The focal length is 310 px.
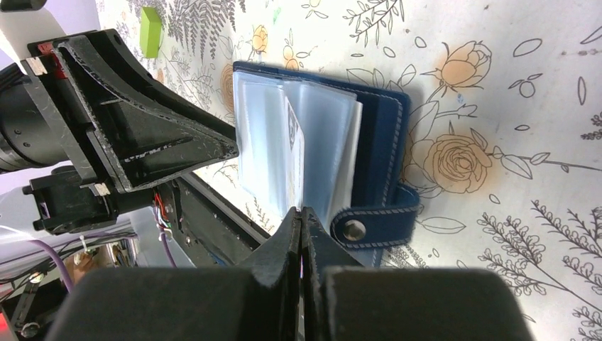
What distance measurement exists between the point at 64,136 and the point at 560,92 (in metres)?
0.248

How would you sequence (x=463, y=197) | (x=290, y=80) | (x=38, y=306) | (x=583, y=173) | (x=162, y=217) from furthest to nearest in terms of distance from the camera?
(x=38, y=306) > (x=162, y=217) > (x=290, y=80) > (x=463, y=197) > (x=583, y=173)

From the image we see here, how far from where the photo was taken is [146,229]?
2.163ft

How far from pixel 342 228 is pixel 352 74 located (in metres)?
0.081

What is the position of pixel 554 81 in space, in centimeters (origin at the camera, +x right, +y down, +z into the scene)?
(8.3, -3.1, 10.0)

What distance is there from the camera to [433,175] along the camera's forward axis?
0.460ft

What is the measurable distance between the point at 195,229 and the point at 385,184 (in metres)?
0.328

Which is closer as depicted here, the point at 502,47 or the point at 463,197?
the point at 502,47

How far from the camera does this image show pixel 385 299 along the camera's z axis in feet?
0.102

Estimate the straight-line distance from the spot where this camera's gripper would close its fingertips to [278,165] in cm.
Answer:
5.7

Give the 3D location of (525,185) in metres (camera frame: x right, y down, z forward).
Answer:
(0.083, 0.004, 0.114)

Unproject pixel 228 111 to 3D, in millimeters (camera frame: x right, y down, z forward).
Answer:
(-66, -54, 269)

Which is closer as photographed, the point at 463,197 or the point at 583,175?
the point at 583,175

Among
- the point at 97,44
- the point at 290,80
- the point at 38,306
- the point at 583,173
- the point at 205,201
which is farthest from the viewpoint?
the point at 38,306

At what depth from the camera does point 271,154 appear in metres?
0.204

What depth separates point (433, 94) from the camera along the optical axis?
5.17 inches

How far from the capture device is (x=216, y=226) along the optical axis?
0.351 m

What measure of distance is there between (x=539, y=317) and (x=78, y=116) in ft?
0.853

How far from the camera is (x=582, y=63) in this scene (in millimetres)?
95

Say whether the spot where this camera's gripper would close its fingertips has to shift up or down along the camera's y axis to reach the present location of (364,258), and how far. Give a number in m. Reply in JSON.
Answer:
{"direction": "down", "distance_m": 0.027}

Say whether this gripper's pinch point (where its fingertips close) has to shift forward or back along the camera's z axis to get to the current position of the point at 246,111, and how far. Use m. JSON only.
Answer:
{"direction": "forward", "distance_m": 0.068}

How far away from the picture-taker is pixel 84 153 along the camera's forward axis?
0.193 metres

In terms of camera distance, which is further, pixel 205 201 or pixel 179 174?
pixel 205 201

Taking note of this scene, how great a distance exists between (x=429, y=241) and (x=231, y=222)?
0.222 m

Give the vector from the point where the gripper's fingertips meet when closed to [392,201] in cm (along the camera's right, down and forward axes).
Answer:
(4.4, -0.5, -0.2)

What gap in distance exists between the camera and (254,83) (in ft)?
0.669

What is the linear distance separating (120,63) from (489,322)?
0.824 feet
